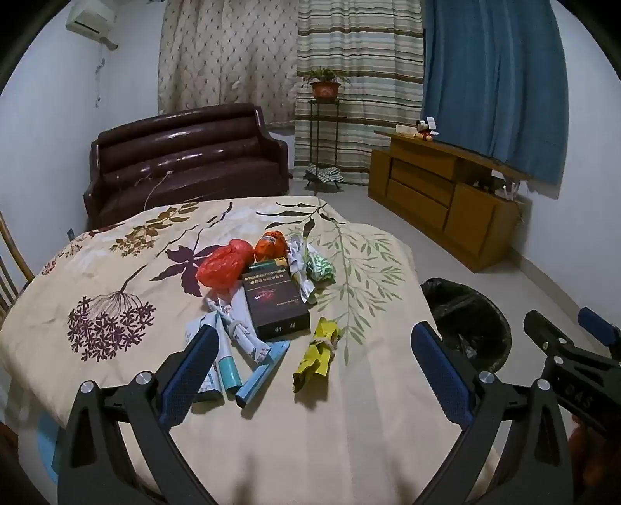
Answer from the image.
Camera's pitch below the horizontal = 33°
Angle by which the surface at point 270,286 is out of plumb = 89°
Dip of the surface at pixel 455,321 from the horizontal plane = 64°
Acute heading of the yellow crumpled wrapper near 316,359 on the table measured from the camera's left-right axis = 70°
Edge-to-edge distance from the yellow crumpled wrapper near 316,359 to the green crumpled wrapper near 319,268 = 2.6 inches
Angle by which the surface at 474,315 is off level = 69°
